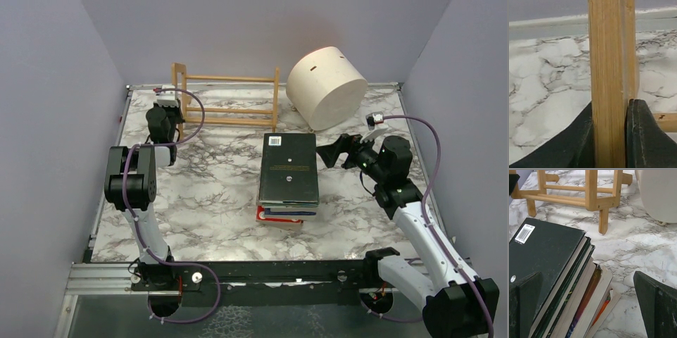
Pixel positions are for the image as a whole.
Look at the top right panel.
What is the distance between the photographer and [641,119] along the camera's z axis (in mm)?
116

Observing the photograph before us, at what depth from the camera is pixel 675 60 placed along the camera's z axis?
13.22 inches

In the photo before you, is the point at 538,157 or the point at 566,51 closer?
the point at 538,157

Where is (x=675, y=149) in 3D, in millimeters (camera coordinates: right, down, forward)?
(22, 18, 89)

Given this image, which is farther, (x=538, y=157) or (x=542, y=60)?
(x=542, y=60)

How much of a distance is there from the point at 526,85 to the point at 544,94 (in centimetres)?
2.4

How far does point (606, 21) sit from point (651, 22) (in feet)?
0.936

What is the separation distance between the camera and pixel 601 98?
109 millimetres

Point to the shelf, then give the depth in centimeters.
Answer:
[604, 31], 10.4 centimeters

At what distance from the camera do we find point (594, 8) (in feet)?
0.337

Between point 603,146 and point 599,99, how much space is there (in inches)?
0.60

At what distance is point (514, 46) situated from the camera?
0.380m

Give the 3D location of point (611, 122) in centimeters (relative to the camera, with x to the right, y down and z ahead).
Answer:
(0.6, 1.2, 10.9)

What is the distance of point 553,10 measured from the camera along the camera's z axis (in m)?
0.406

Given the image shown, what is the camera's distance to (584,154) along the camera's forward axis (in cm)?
9.1

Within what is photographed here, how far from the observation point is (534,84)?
34.3cm

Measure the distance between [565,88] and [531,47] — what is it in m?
0.072
